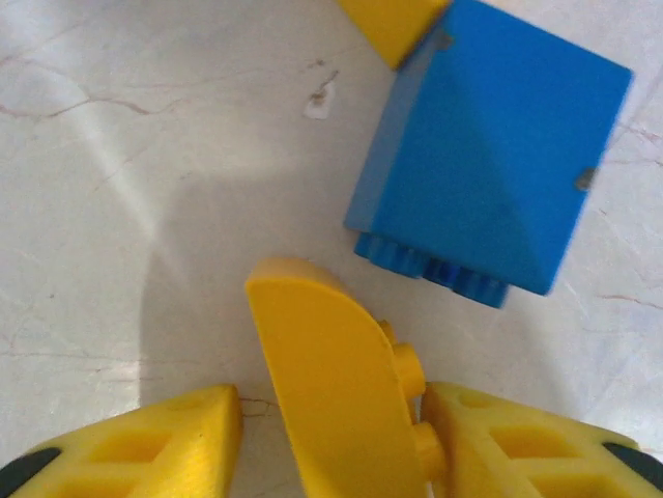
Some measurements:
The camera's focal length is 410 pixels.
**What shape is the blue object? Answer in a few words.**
A rectangular block with studs

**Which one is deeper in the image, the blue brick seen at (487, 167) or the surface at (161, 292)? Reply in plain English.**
For the surface at (161, 292) versus the blue brick seen at (487, 167), the deeper object is the surface at (161, 292).

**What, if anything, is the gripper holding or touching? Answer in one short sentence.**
A yellow brick with a curved end is between the gripper's jaws, though it isn't clear whether it is firmly held.

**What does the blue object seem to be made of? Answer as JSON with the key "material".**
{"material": "plastic"}

